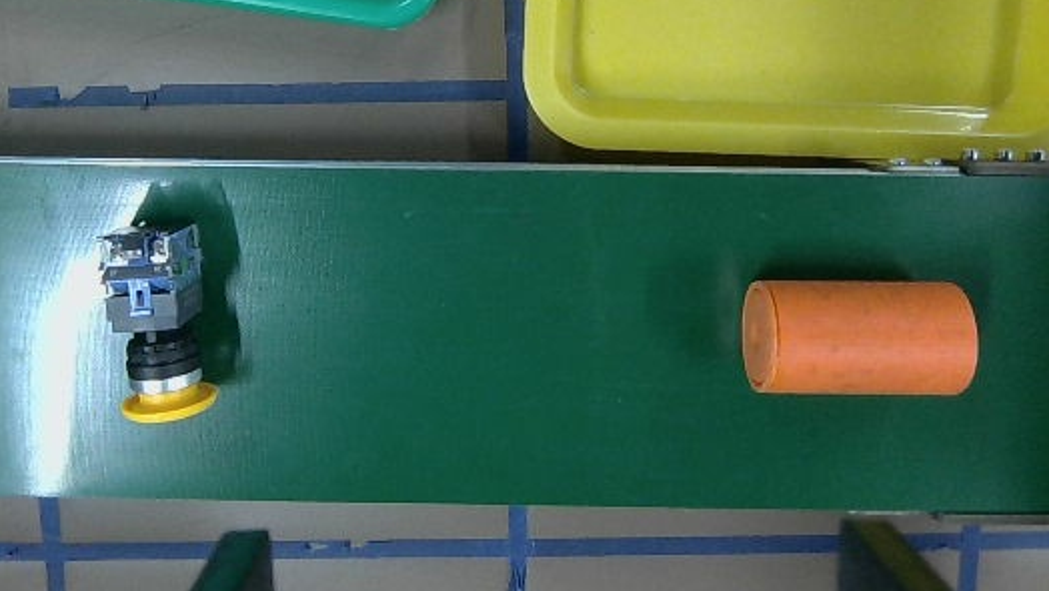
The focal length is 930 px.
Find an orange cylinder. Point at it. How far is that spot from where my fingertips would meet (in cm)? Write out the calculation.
Where the fingertips would meet: at (549, 545), depth ≈ 16.0 cm
Orange cylinder: at (817, 335), depth ≈ 36.7 cm
Ahead = object depth - fingertip depth = 36.7 - 16.0 = 20.7 cm
Right of the fingertips ≈ 12.1 cm
Down from the fingertips ≈ -0.8 cm
Distance = √(ahead² + right² + down²) = √(20.7² + 12.1² + (-0.8)²) = 24.0 cm
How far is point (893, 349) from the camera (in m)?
0.37
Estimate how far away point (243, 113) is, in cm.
45.7
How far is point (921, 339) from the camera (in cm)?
36.6
